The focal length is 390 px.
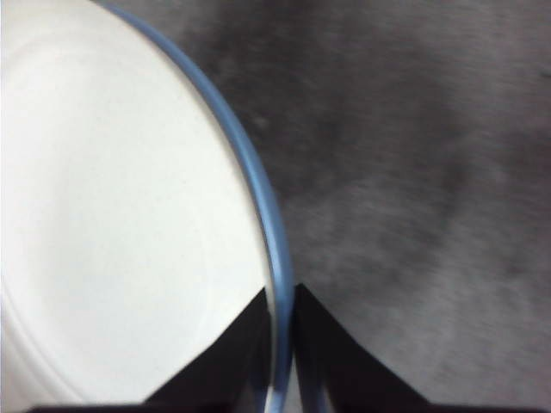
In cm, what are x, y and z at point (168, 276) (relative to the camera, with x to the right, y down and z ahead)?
(-4.5, 2.8, 15.2)

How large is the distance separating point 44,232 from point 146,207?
0.07m

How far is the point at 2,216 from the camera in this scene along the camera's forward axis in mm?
190

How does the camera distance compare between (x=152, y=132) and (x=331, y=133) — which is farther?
(x=331, y=133)

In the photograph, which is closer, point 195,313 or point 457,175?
point 195,313

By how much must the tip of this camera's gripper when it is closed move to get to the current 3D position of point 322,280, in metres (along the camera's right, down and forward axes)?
(0.020, 0.010, 0.082)

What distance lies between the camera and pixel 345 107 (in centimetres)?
20.0

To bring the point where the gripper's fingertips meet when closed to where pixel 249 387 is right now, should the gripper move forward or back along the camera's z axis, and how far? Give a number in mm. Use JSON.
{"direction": "back", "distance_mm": 44}

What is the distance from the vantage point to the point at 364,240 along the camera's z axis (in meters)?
0.20

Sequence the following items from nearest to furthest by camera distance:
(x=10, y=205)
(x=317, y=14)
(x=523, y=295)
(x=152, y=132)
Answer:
(x=152, y=132) < (x=523, y=295) < (x=10, y=205) < (x=317, y=14)

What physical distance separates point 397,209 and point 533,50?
87 millimetres

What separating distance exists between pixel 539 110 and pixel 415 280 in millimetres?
89

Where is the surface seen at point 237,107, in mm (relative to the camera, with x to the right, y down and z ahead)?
(-27, -59, 232)

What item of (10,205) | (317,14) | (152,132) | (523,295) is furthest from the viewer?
(317,14)

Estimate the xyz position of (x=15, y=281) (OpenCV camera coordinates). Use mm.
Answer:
(-134, 38, 196)

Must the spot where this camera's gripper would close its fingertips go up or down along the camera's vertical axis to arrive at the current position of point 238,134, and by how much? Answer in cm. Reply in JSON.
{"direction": "up", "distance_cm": 4.9}

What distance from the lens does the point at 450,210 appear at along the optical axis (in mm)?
177

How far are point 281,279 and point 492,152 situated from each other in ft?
0.39

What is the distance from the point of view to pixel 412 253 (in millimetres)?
184

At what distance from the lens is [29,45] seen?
15.1 centimetres

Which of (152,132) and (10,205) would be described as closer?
(152,132)

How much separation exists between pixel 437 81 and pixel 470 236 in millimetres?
72

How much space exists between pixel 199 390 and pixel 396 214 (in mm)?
140

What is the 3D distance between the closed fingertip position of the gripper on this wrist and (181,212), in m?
0.05

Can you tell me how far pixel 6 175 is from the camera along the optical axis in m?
0.18

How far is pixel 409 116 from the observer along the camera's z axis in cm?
18.6

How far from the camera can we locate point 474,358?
0.17 metres
